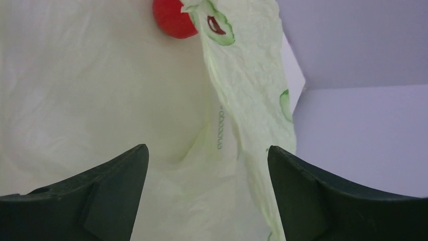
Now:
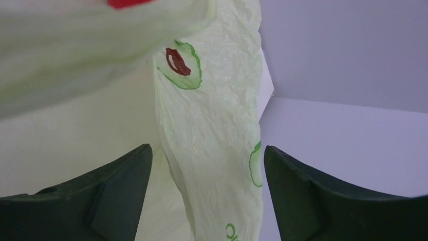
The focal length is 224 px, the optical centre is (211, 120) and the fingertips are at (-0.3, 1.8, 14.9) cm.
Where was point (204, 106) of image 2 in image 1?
[239, 57]
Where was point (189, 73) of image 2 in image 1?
[225, 33]
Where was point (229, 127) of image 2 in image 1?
[260, 74]
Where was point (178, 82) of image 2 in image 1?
[217, 40]
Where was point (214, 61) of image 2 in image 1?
[243, 27]
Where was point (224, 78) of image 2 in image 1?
[252, 38]
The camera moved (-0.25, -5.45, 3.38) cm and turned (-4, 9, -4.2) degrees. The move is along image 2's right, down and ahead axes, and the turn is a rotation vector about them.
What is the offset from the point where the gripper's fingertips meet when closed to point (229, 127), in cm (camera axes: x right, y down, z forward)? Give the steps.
In image 1: (260, 74)
Lens distortion: small
Corrected for the turn = (260, 74) rotated by (4, -9, 4.2) degrees = (228, 61)
Disparity in y = 61 - 127 = -66 px
Pixels from centre = 61 - 120 = -59 px
Depth = (focal length · move down - pixels from centre · move ahead) / disparity = (224 · (-5.45) - (-59) · 3.38) / (-66) = (-1220.8 - (-199.42)) / (-66) = -1021.38 / (-66) = 15.5 cm
Right of the camera = (x - centre x) · depth / focal length = (229 - 211) · 15.5 / 224 = 1.2 cm
Down from the camera = (y - centre y) · depth / focal length = (127 - 120) · 15.5 / 224 = 0.5 cm
Offset = (right, down, depth) - fingertips = (1.2, 0.5, 15.5) - (-0.3, 1.8, 14.9) = (1.5, -1.3, 0.6) cm
Between the fingers? maybe
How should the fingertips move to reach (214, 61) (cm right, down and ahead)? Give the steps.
In image 1: (243, 27)
Lens distortion: small
Corrected for the turn = (243, 27) rotated by (4, -9, 4.2) degrees = (215, 11)
Disparity in y = 11 - 61 = -50 px
Pixels from centre = 11 - 120 = -109 px
Depth = (focal length · move down - pixels from centre · move ahead) / disparity = (224 · (-5.45) - (-109) · 3.38) / (-50) = (-1220.8 - (-368.42)) / (-50) = -852.38 / (-50) = 17.0 cm
Right of the camera = (x - centre x) · depth / focal length = (214 - 211) · 17.0 / 224 = 0.2 cm
Down from the camera = (y - centre y) · depth / focal length = (61 - 120) · 17.0 / 224 = -4.5 cm
Offset = (right, down, depth) - fingertips = (0.2, -4.5, 17.0) - (-0.3, 1.8, 14.9) = (0.5, -6.3, 2.1) cm
Between the fingers? no
